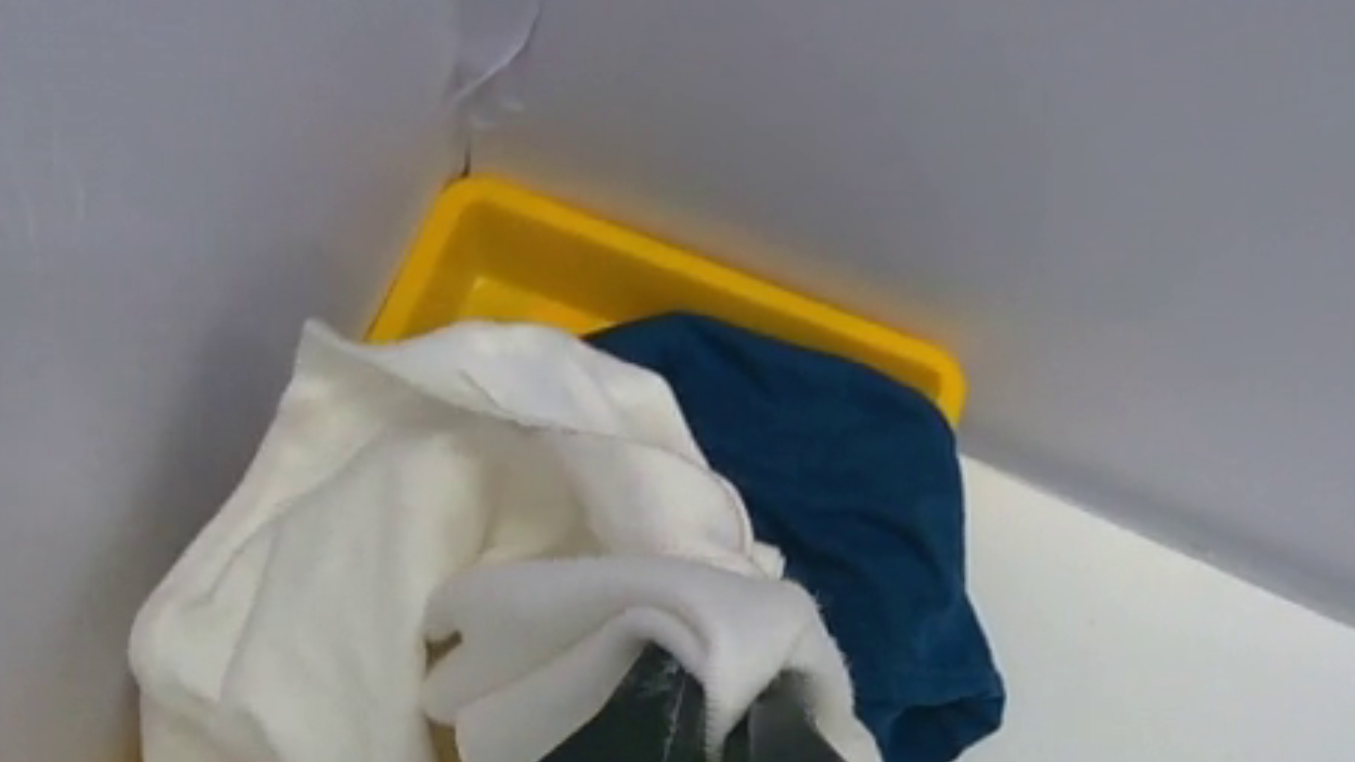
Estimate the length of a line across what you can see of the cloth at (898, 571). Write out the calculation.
True span: about 21.2 cm
Edges: (732, 325), (999, 720)
Apparent span = sqrt((999 - 732)^2 + (720 - 325)^2) = 477 px
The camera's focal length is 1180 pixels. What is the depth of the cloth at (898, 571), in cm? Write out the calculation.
Distance from the camera = focal length * true span / apparent span = 1180 * 21.2 / 477 = 52.4 cm
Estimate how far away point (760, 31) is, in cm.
39.4
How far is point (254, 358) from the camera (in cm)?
39.3
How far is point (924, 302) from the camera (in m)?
0.503
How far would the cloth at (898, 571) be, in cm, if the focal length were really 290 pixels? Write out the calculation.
Distance from the camera = focal length * true span / apparent span = 290 * 21.2 / 477 = 12.9 cm
